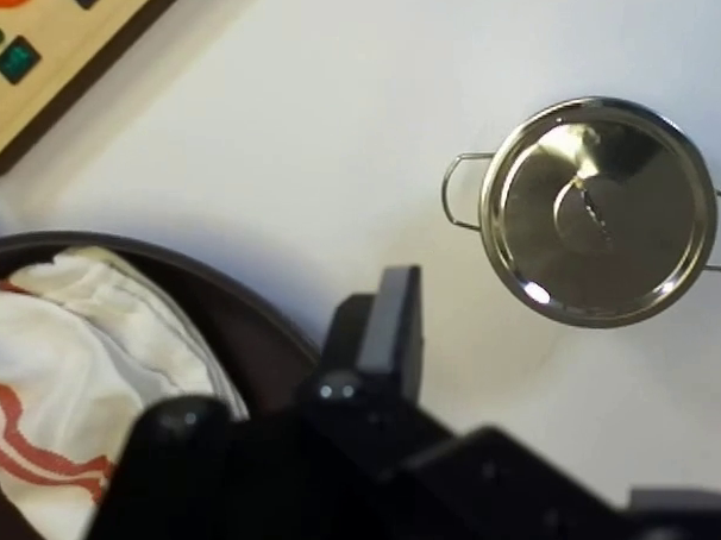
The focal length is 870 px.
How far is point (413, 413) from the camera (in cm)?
11.1
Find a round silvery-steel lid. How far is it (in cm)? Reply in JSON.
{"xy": [600, 206], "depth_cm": 36.2}
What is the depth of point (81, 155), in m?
0.460
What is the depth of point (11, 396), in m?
0.439
